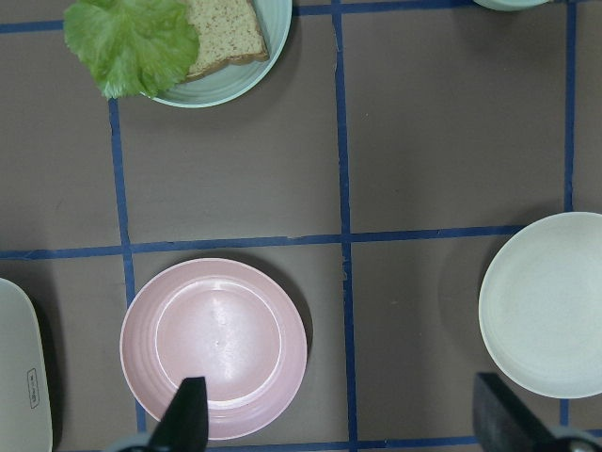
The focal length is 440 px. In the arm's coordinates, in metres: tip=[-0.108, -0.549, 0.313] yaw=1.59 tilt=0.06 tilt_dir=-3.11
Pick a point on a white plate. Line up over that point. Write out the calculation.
White plate: at (550, 301)
Going straight down, the gripper lands at: (317, 263)
Error right in the image ≈ 0.257 m
Error up in the image ≈ -0.047 m
Image right, in the arm's axes = (cos(yaw), sin(yaw)) = (cos(1.59), sin(1.59)) = (-0.019, 1.000)
Image up, in the arm's axes = (-sin(yaw), cos(yaw)) = (-1.000, -0.019)
Move = error right * image right + error up * image up = 0.257 * (-0.019, 1.000) + (-0.047) * (-1.000, -0.019) = (0.042, 0.258) m
Goal = tip + move = (-0.108, -0.549) + (0.042, 0.258) = (-0.066, -0.291) m
Length of the move = sqrt(0.042^2 + 0.258^2) = 0.261 m
Lined up before the move (within 0.02 m)? 0.261 >= 0.02, so no
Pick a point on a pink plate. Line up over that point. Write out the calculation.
Pink plate: at (213, 347)
Going straight down, the gripper lands at: (317, 263)
Error right in the image ≈ -0.119 m
Error up in the image ≈ -0.093 m
Image right, in the arm's axes = (cos(yaw), sin(yaw)) = (cos(1.59), sin(1.59)) = (-0.019, 1.000)
Image up, in the arm's axes = (-sin(yaw), cos(yaw)) = (-1.000, -0.019)
Move = error right * image right + error up * image up = -0.119 * (-0.019, 1.000) + (-0.093) * (-1.000, -0.019) = (0.095, -0.117) m
Goal = tip + move = (-0.108, -0.549) + (0.095, -0.117) = (-0.013, -0.666) m
Length of the move = sqrt(0.095^2 + (-0.117)^2) = 0.151 m
Lined up before the move (within 0.02 m)? 0.151 >= 0.02, so no
